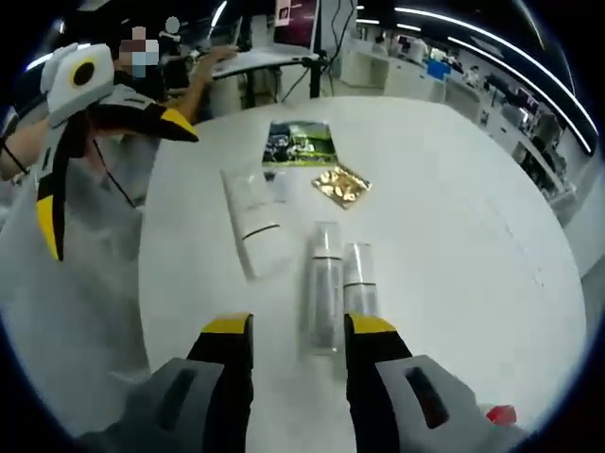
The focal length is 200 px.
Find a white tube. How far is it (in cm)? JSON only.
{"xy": [326, 337], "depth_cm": 13.7}
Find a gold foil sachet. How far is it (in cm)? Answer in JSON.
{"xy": [341, 184], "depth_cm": 26.8}
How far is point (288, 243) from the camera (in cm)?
21.6
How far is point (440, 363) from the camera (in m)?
0.130
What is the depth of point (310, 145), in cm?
32.2
